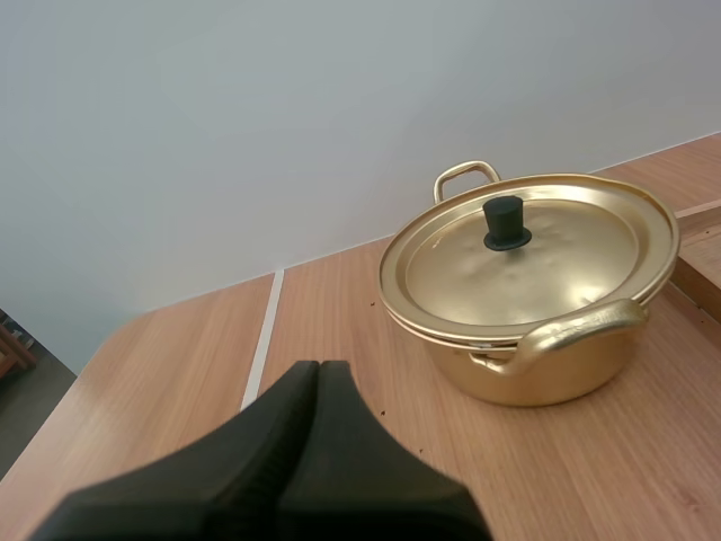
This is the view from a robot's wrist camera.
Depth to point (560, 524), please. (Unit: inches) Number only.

7.7

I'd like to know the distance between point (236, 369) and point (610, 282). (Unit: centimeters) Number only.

28.9

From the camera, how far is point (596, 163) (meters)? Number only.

0.449

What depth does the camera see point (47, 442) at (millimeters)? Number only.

369

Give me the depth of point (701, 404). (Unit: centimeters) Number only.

21.9

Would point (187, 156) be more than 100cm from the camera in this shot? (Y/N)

N

